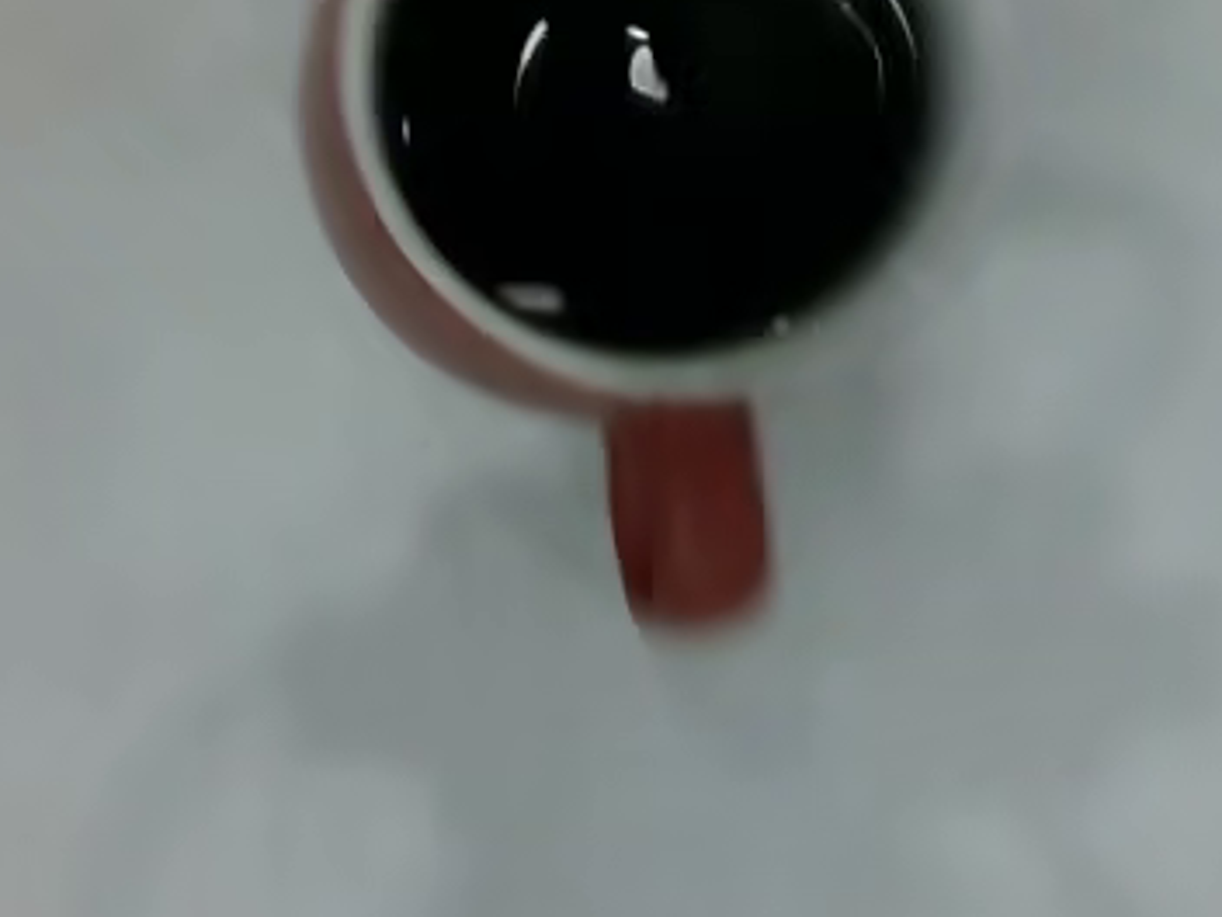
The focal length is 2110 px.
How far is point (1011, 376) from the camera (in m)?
0.379
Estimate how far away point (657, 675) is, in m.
0.378
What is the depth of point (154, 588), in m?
0.363
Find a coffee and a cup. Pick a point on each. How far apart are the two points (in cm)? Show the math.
Coffee: at (657, 43), depth: about 31.8 cm
Cup: at (689, 505), depth: about 32.0 cm
Gap in the image plane: about 7.0 cm
Depth gap = 32.0 - 31.8 = 0.2 cm
Total distance = sqrt(gap in the image plane^2 + depth gap^2) = sqrt(7.0^2 + 0.2^2) = 7.0 cm
